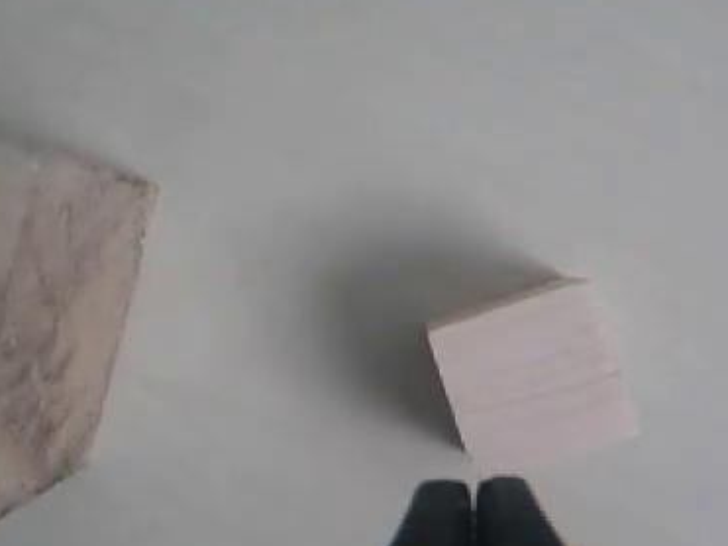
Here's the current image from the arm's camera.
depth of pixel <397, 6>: 26 cm
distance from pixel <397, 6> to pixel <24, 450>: 14 cm
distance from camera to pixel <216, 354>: 26 cm
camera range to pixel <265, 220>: 26 cm
